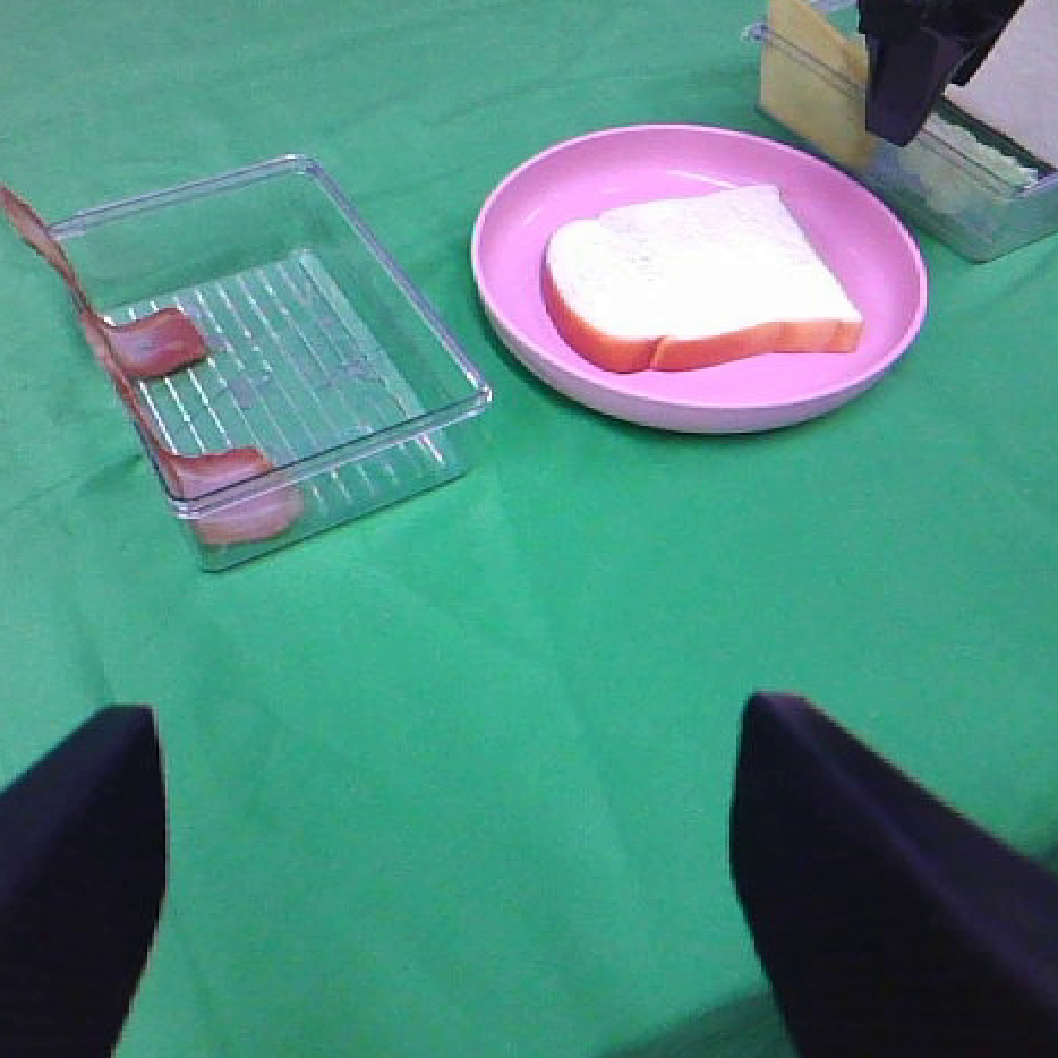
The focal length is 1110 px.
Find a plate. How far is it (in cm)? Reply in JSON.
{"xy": [601, 171], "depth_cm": 59.1}
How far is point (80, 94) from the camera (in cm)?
67.2
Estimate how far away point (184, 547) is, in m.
0.450
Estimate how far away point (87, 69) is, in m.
0.692
